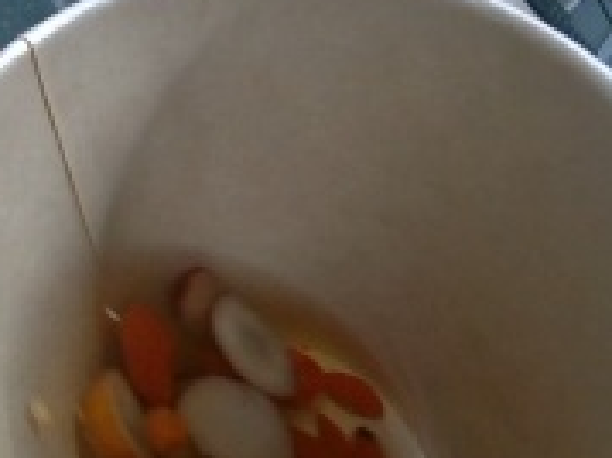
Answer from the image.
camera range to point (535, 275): 4 in.
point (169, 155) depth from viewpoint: 4 in.
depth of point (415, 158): 4 in.
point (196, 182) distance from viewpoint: 5 in.
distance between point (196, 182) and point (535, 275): 2 in.
